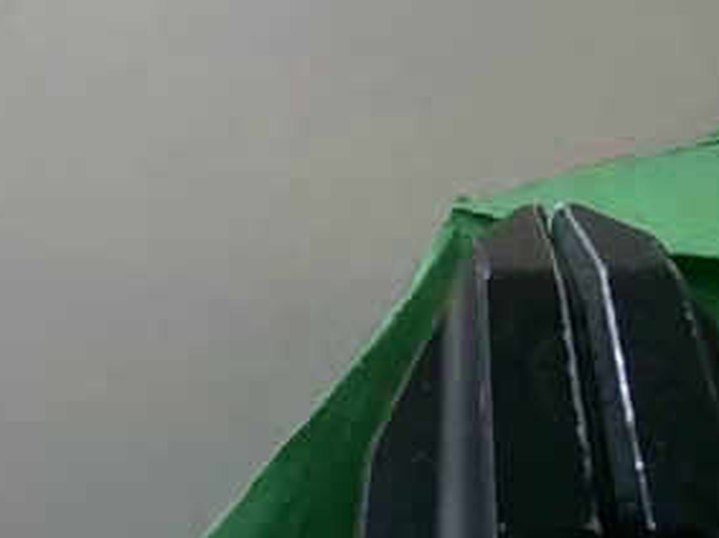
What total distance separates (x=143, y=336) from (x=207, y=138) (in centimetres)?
2.6

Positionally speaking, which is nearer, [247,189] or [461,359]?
[461,359]

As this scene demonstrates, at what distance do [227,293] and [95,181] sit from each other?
0.98 inches

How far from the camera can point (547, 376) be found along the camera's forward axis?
6.6 cm

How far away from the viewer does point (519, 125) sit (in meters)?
0.117

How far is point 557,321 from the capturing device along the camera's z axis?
0.070m

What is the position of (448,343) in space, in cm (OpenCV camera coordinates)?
(0.6, 0.5, 7.0)

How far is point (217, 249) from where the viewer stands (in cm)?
12.1

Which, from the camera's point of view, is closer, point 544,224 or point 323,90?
point 544,224

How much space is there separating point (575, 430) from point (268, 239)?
0.063 meters

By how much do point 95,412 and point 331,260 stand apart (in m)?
0.031

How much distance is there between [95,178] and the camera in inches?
5.08

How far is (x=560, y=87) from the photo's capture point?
11.7 cm

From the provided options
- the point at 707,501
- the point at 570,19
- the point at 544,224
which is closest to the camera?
the point at 707,501

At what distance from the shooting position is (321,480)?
3.64 inches

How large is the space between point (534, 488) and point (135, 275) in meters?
0.073

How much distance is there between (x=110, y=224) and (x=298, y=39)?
0.033 metres

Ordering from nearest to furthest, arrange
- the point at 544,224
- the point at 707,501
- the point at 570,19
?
the point at 707,501 → the point at 544,224 → the point at 570,19

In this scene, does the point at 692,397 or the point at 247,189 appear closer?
the point at 692,397

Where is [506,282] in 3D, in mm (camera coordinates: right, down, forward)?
(11, 1, 72)

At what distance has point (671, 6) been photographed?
0.382 feet

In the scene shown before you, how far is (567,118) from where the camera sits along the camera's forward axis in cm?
11.6

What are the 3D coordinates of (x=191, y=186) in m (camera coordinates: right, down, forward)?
(-0.020, -0.010, 0.125)
